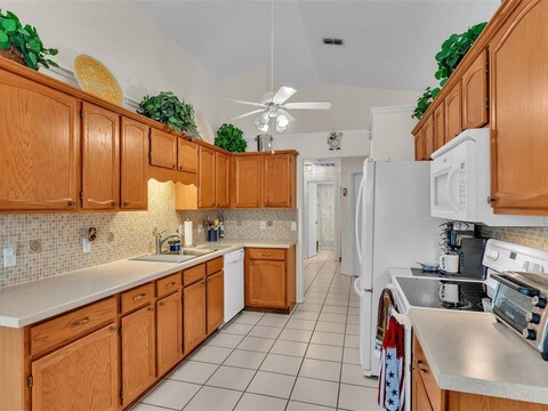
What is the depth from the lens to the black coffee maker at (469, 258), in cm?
223.2
